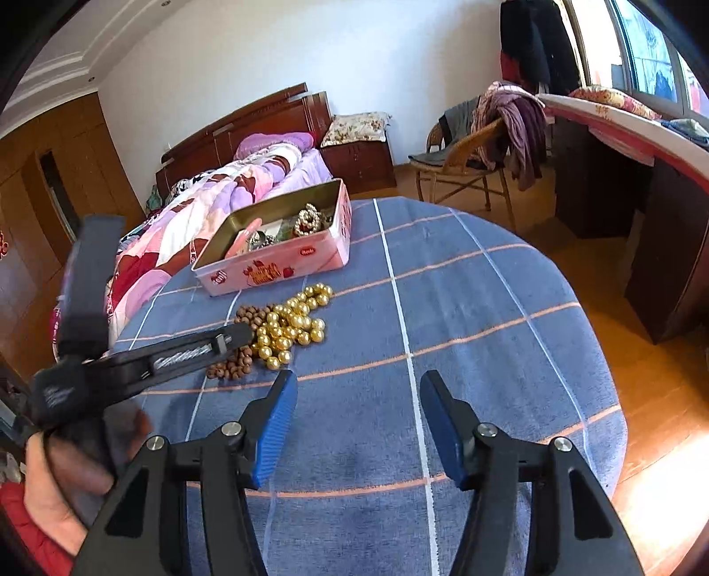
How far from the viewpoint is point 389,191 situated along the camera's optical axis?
197.8 centimetres

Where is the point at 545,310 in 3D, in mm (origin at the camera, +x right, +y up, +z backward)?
(140, -4, -168)

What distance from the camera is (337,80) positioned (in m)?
1.71

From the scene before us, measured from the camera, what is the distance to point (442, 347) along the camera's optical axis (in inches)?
7.11

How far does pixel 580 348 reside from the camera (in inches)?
5.30

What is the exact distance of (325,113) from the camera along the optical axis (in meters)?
1.78

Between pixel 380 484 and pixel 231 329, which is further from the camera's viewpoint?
pixel 231 329

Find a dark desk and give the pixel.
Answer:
(643, 186)

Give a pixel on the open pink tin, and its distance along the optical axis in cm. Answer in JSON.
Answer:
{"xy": [275, 270], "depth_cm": 29.6}

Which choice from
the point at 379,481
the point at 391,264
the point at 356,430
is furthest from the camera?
the point at 391,264

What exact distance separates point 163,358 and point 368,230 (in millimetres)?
275

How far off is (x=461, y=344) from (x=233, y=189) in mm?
1078

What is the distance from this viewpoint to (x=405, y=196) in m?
1.85

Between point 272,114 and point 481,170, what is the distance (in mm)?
1821

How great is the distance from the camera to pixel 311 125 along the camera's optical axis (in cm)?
183.2

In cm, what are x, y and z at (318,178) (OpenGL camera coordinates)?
(-27.2, 88.4, -175.1)

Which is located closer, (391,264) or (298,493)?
(298,493)

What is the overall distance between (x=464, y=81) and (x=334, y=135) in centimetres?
124.4

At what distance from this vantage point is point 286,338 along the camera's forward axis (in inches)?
8.40
